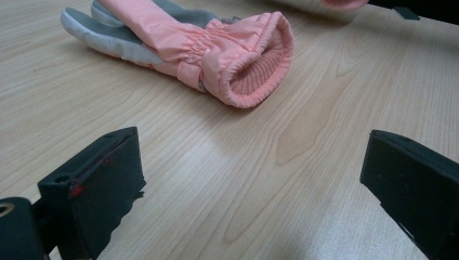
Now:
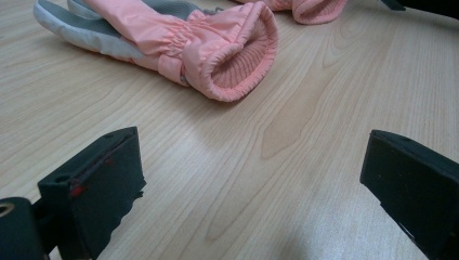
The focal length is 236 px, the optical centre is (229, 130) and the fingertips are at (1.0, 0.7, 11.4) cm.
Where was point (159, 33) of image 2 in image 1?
[180, 41]
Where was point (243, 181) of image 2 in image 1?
[258, 185]
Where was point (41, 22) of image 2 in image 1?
[67, 28]
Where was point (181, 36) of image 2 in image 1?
[200, 44]
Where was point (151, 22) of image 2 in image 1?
[171, 30]
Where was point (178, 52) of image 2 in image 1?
[197, 59]
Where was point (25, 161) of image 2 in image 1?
[52, 161]
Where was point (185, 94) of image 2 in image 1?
[202, 100]
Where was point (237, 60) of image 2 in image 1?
[254, 68]
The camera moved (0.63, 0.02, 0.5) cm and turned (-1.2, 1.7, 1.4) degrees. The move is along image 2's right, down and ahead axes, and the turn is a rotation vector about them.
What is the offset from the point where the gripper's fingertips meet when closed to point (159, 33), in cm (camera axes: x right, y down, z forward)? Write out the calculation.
Same point in image 1: (180, 41)
Lens distortion: small, but there's too little parallax to triangulate reliably
Depth by eye ≈ 17.6 cm
Right of the camera = (x - centre x) · depth / focal length = (159 - 229) · 17.6 / 236 = -5.2 cm
Down from the camera = (y - centre y) · depth / focal length = (33 - 130) · 17.6 / 236 = -7.2 cm
From the fingertips = (right, down, depth) - fingertips = (-5.2, -7.2, 17.6) - (1.0, 0.7, 11.4) = (-6.2, -7.9, 6.2) cm
Between the fingers? no
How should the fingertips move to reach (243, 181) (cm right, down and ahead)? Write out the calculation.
Same point in image 1: (258, 185)
Lens distortion: small
With the camera's turn undone = (258, 185) rotated by (1.2, -1.7, -1.4) degrees = (252, 179)
Parallax in x = 252 - 243 = 9 px, too small to triangulate
Depth by eye ≈ 13.7 cm
Right of the camera = (x - centre x) · depth / focal length = (243 - 229) · 13.7 / 236 = 0.8 cm
Down from the camera = (y - centre y) · depth / focal length = (181 - 130) · 13.7 / 236 = 3.0 cm
From the fingertips = (right, down, depth) - fingertips = (0.8, 3.0, 13.7) - (1.0, 0.7, 11.4) = (-0.2, 2.3, 2.3) cm
Between the fingers? no
